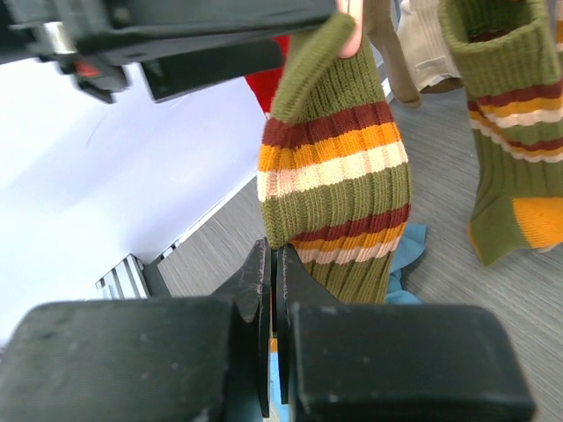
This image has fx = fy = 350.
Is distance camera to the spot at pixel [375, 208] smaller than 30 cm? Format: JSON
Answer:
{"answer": true}
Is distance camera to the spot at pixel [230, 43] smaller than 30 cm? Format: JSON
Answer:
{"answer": true}
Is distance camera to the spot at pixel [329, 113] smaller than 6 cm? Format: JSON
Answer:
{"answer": false}
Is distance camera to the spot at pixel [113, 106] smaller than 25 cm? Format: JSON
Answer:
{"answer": false}
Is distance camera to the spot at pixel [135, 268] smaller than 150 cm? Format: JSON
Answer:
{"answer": true}
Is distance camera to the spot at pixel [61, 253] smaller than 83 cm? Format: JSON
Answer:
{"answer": true}
